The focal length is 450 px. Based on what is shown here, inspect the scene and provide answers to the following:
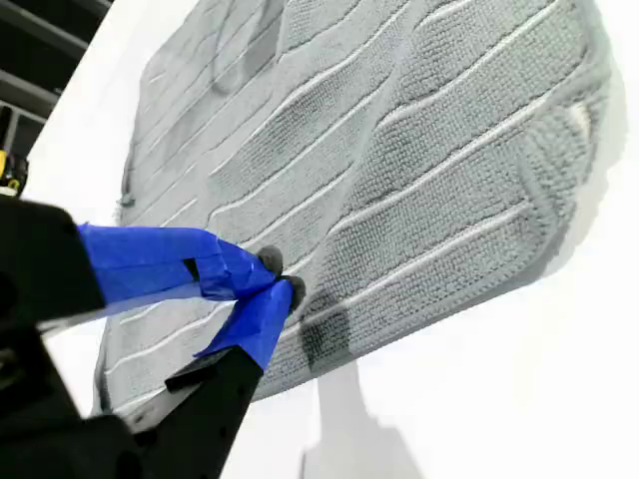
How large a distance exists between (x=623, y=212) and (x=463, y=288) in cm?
4.0

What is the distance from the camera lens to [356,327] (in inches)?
5.52

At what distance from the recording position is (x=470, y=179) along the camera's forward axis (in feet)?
0.413

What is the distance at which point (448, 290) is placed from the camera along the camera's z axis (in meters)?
0.122

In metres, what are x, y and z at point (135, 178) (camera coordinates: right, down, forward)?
(-0.134, -0.044, 0.324)

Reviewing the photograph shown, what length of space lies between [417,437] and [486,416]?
0.069 ft

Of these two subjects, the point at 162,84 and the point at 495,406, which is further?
the point at 162,84

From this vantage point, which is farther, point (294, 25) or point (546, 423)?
point (294, 25)

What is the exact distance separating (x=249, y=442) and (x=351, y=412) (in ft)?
0.172

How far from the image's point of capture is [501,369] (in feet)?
0.369

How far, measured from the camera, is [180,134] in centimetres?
29.1

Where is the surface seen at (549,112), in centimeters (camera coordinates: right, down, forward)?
(5.8, -3.2, 11.5)

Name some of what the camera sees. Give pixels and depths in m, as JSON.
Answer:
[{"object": "towel", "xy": [419, 161], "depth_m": 0.137}]

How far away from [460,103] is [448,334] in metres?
0.067

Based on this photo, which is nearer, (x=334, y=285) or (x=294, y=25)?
(x=334, y=285)

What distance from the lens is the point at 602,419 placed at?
9.5 centimetres

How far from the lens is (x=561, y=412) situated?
0.101 metres

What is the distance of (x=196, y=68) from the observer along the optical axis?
1.021 ft
